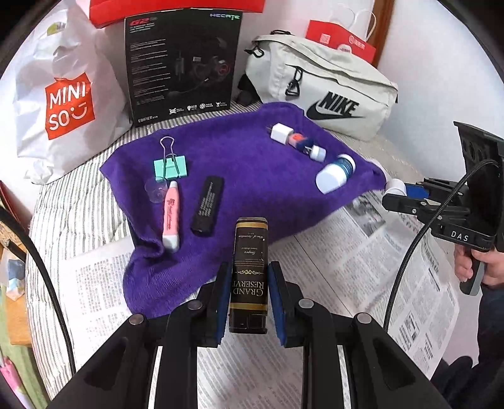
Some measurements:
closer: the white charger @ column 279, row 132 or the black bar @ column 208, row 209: the black bar
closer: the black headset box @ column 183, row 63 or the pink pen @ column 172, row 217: the pink pen
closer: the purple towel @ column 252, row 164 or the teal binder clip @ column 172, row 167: the teal binder clip
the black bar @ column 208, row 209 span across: 2 cm
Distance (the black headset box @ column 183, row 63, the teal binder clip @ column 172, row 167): 21 cm
